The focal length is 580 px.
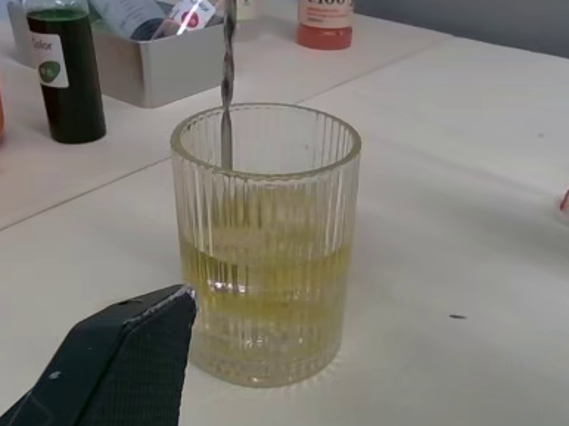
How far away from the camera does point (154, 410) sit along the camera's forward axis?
0.08 metres

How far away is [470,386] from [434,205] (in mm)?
152

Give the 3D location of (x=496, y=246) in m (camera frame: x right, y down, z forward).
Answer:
(0.119, 0.019, 0.320)

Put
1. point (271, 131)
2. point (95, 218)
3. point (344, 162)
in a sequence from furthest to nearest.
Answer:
point (95, 218)
point (271, 131)
point (344, 162)

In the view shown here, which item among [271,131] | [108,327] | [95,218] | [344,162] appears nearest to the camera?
[108,327]

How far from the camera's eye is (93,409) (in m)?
0.06

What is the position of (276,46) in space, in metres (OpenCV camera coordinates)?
(-0.008, -0.184, 0.658)

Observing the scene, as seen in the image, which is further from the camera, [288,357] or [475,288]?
[475,288]

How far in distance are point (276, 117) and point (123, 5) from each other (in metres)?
0.35

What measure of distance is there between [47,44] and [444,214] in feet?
0.90

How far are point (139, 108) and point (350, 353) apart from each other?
31.3cm

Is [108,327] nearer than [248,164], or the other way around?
[108,327]

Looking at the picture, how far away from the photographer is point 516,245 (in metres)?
0.32

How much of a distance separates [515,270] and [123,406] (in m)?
0.27

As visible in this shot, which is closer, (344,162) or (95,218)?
(344,162)

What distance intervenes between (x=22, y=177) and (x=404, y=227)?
24.0 centimetres

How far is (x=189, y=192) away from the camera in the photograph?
0.21 m

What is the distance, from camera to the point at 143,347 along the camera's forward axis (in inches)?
3.10

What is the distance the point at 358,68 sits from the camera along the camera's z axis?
0.60m

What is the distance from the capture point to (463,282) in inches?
11.47

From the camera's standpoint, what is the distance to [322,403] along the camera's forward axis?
0.734 ft

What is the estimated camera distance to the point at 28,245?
31.8 cm

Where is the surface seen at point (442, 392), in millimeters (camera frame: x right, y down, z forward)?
(64, 73, 227)
